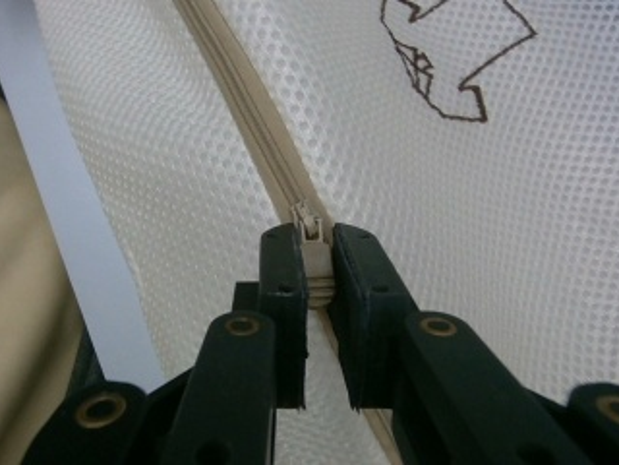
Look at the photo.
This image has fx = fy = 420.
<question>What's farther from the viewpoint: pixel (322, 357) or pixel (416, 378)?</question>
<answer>pixel (322, 357)</answer>
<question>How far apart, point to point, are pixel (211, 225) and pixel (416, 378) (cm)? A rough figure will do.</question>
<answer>6</answer>
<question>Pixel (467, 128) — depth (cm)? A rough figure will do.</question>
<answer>16</answer>
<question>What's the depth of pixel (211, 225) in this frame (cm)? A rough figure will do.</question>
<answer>10</answer>
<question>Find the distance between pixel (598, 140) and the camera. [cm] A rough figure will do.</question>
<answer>16</answer>
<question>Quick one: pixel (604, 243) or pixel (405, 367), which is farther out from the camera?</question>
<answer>pixel (604, 243)</answer>
